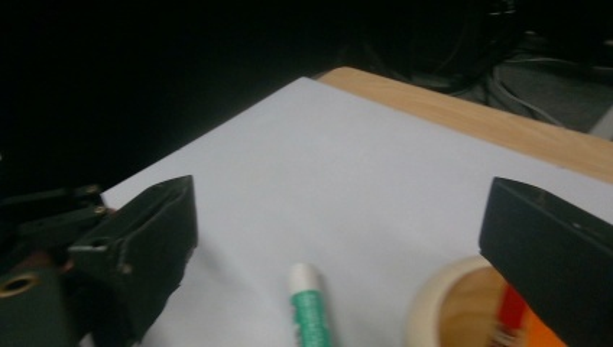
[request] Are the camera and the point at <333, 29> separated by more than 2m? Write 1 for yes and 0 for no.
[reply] 0
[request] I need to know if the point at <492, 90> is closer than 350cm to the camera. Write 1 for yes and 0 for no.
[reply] 1
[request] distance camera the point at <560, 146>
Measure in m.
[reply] 0.364m
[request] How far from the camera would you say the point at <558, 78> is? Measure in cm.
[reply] 146.0cm
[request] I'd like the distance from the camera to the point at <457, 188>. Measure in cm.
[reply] 32.1cm
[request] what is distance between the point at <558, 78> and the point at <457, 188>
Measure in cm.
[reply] 160.1cm
